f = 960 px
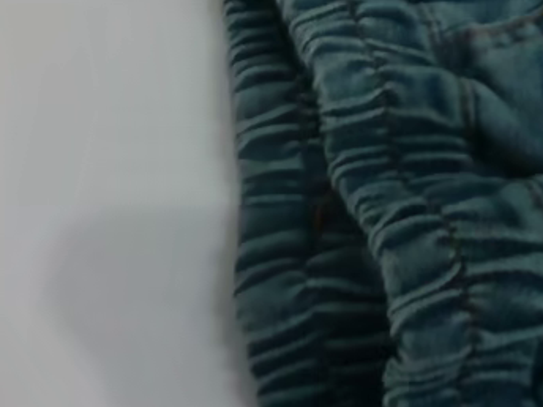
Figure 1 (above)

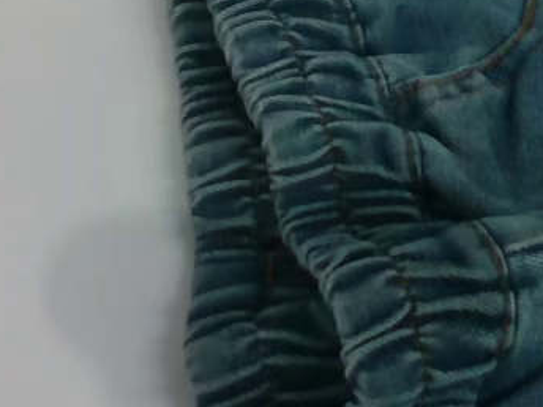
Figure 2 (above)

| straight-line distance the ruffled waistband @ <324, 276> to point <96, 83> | 3.5 inches |
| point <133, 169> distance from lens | 10.1 inches |
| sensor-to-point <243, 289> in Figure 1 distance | 9.0 inches |
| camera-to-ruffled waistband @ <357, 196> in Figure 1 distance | 9.0 inches |
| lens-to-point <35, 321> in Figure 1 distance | 8.8 inches |
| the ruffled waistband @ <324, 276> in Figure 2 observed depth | 9.1 inches |
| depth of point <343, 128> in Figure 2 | 9.8 inches |
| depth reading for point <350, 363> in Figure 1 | 8.7 inches |
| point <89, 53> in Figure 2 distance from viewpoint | 10.7 inches |
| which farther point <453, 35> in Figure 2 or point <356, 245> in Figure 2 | Point <453, 35> in Figure 2 |
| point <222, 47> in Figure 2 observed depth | 10.2 inches |
